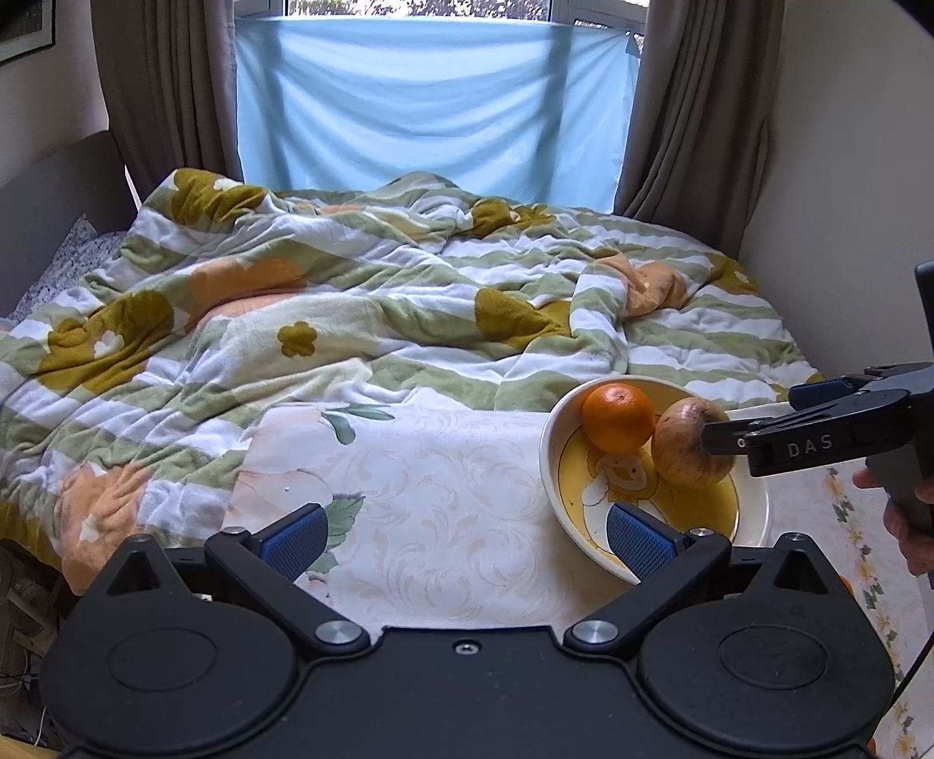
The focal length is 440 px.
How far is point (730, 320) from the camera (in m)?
0.818
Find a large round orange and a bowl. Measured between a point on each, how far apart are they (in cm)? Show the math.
Large round orange: pixel (617, 414), depth ≈ 31.2 cm
Bowl: pixel (585, 480), depth ≈ 31.9 cm
Difference across the image ≈ 5.5 cm
Depth difference = 31.9 − 31.2 = 0.7 cm
Total distance = √(difference across the image² + depth difference²) = √(5.5² + 0.7²) = 5.5 cm
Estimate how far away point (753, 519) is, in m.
0.278
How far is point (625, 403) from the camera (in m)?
0.313
